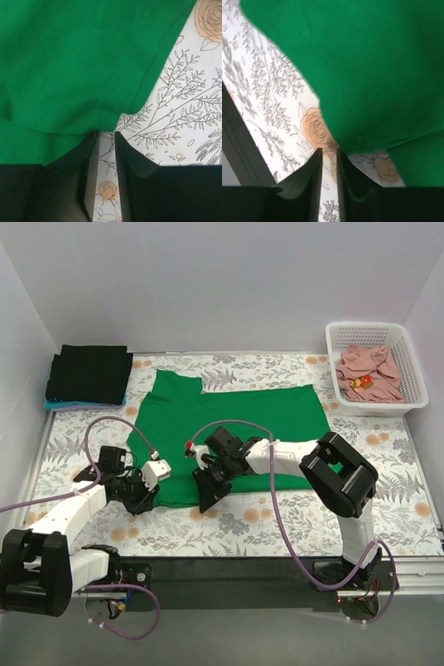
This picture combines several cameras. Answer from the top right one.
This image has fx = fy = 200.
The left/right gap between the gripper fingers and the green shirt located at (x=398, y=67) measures 3.3 cm right.
